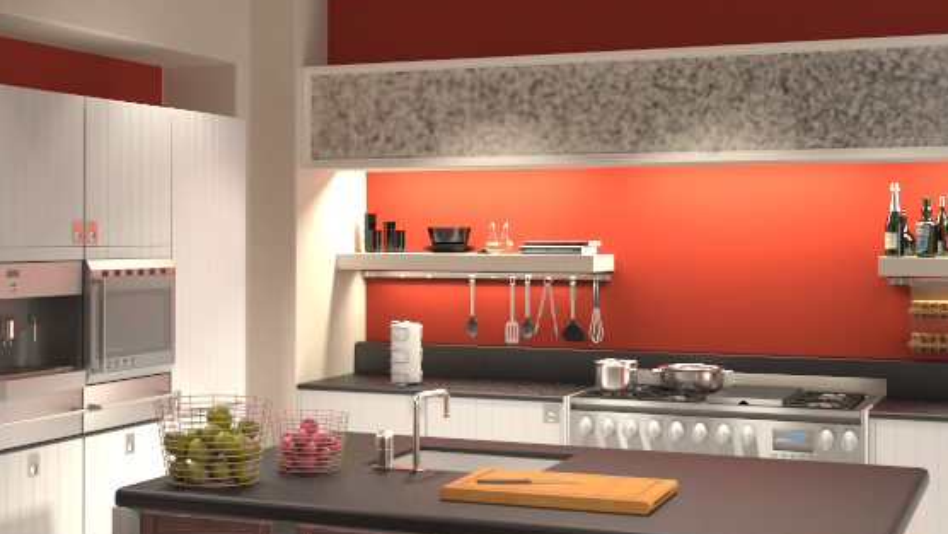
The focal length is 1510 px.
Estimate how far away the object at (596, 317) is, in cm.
758.7
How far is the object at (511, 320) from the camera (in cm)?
781.8
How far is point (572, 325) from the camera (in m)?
7.635
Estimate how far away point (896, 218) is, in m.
6.728
